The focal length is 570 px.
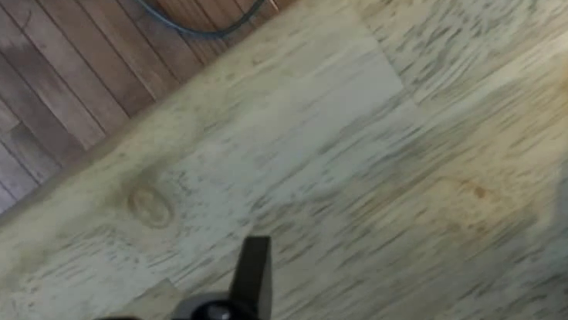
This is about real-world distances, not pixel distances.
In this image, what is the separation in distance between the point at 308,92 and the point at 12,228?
0.344 ft

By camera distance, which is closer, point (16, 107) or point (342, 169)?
point (342, 169)

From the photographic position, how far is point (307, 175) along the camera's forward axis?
178 mm

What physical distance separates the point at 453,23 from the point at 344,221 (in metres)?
0.069

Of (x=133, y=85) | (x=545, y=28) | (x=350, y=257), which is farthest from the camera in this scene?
(x=133, y=85)

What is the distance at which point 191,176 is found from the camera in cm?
17.9

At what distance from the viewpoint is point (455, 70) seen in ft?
0.552

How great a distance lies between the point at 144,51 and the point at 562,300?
1.064 meters

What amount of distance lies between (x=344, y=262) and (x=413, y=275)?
24mm

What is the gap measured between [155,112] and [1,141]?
3.804 feet

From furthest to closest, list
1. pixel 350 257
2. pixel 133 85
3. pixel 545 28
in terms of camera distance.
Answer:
pixel 133 85
pixel 350 257
pixel 545 28

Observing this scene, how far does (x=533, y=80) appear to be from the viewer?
168mm

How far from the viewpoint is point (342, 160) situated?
0.177 m

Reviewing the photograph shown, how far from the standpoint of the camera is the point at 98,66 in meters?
1.159

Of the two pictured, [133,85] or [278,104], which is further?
[133,85]

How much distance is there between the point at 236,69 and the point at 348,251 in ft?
0.224

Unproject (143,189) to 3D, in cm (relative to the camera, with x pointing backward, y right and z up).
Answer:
(-18.1, -4.4, -1.0)

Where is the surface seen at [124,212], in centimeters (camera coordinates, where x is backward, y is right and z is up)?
(-18.3, -5.1, -1.7)

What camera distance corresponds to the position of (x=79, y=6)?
1129 millimetres

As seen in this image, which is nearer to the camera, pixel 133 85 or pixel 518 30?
pixel 518 30

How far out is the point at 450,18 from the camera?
0.540 feet

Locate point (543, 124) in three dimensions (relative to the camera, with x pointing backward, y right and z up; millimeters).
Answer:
(-172, 81, 11)

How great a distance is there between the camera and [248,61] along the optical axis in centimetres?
17.1
